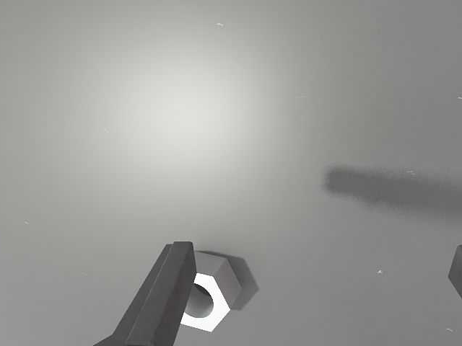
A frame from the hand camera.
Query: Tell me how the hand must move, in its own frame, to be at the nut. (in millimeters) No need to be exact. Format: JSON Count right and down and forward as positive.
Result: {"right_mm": -48, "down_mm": 64, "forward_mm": 49}
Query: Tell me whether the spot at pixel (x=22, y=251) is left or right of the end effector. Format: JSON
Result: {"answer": "left"}
